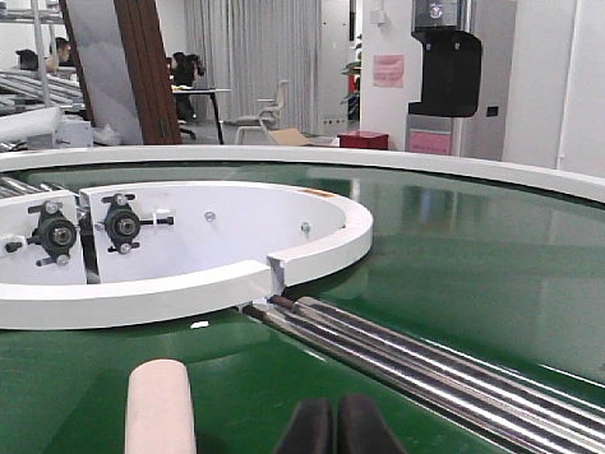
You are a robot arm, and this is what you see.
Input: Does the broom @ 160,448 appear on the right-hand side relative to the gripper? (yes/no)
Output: no
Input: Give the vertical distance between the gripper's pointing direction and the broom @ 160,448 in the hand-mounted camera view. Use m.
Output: 0.133 m down
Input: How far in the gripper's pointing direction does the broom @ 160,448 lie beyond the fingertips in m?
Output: 0.184 m
